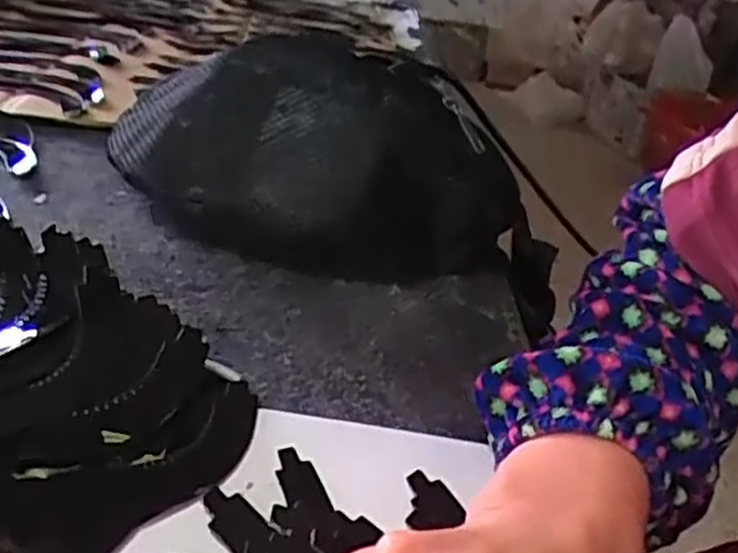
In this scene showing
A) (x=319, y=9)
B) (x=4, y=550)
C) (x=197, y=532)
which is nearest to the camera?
(x=4, y=550)

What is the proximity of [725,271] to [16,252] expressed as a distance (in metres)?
0.307

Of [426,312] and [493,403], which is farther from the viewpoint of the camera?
[426,312]

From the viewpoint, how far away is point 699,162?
34.5cm

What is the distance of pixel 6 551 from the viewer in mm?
234

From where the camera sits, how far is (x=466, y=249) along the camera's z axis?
476 millimetres

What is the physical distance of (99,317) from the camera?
1.045 feet

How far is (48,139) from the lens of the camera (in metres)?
0.565

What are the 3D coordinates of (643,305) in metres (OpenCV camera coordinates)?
(0.113, 0.012, 0.322)

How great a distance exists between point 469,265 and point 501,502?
0.827 ft

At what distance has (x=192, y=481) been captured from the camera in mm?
283

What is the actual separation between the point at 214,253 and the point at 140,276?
0.049 meters

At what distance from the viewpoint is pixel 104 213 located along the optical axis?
462 mm

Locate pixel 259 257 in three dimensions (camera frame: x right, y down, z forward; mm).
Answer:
(-63, -11, 442)

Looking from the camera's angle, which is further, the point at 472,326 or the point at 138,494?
the point at 472,326

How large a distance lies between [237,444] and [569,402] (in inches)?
5.14

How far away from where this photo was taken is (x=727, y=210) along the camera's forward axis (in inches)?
12.75

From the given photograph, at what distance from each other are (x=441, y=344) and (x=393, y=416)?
0.233ft

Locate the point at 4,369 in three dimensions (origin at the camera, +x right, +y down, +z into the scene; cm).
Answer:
(-13.2, 3.3, 27.1)

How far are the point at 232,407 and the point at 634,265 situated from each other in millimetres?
189

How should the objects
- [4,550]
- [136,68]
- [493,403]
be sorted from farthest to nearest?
1. [136,68]
2. [493,403]
3. [4,550]

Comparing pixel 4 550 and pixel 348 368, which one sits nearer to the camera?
pixel 4 550

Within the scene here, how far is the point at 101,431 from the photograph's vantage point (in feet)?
0.901
